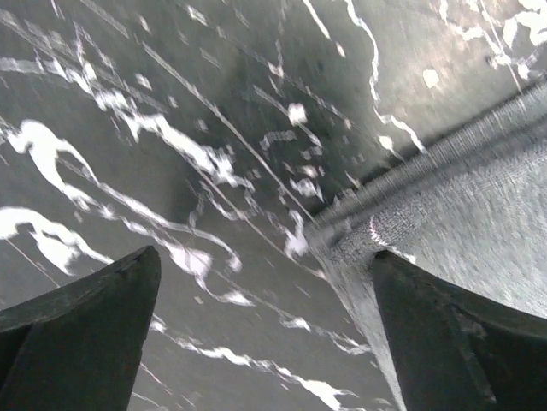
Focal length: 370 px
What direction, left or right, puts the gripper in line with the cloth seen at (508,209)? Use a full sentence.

In the photo, the cloth seen at (508,209) is found to the right of the gripper.

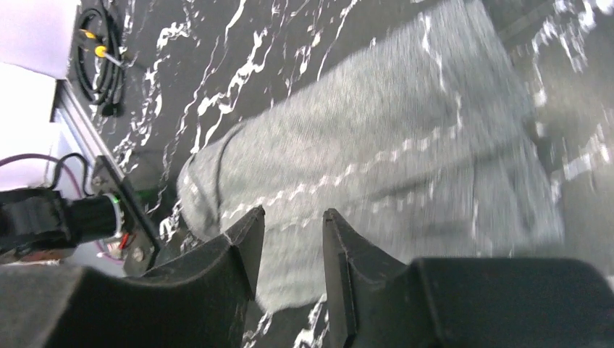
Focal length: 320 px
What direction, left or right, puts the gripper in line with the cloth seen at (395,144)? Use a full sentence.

In the photo, the cloth seen at (395,144) is found to the right of the gripper.

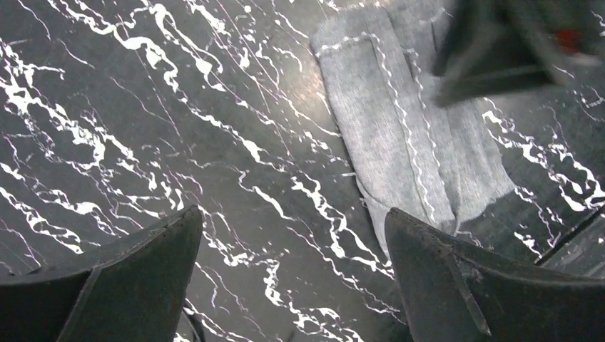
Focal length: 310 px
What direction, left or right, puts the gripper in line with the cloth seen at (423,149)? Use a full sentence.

In the photo, the cloth seen at (423,149) is found to the right of the gripper.

